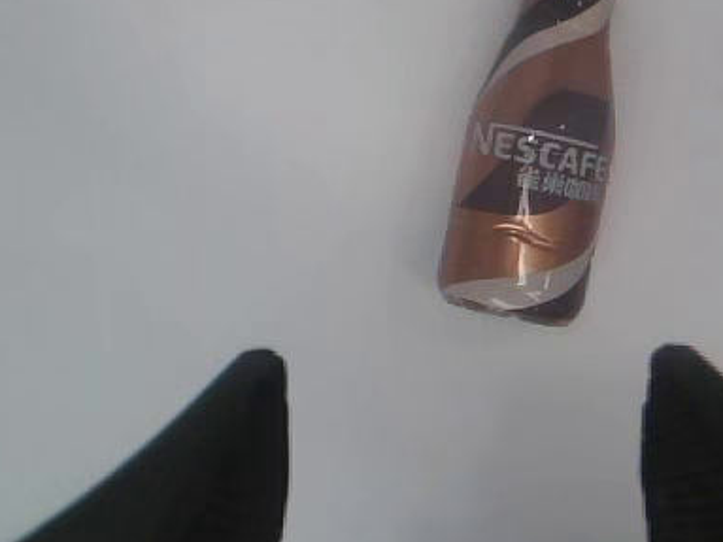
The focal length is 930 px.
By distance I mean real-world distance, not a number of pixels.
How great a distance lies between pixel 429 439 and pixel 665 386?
0.296 meters

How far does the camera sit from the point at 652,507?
116mm

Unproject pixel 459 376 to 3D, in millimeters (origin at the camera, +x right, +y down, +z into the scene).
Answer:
(41, 44, 395)

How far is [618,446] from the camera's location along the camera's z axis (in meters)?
0.393

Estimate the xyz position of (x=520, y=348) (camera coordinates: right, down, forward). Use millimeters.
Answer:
(67, 33, 392)

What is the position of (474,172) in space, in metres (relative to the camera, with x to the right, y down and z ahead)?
(0.042, -0.036, 0.342)

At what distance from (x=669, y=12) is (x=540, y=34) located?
0.076 meters

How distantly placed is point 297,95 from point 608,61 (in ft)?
0.426

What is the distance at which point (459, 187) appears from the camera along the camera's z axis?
1.151 ft

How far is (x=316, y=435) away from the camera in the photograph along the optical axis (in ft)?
1.315

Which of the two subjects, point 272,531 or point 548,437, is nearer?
point 272,531

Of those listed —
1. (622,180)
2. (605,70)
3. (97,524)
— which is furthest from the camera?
(622,180)

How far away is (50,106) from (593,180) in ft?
0.740

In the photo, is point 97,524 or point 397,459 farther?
point 397,459

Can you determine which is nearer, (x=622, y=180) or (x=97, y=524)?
(x=97, y=524)

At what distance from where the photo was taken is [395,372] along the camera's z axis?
0.396m

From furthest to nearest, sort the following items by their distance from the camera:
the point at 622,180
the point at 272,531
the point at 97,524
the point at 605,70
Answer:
the point at 622,180 > the point at 605,70 > the point at 272,531 > the point at 97,524

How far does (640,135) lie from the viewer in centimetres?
38.1

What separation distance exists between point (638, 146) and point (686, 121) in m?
0.023

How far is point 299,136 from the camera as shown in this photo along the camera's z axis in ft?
1.281

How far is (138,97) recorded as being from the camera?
394 mm

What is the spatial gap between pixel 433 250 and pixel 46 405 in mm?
171

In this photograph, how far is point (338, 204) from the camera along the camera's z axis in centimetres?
39.2
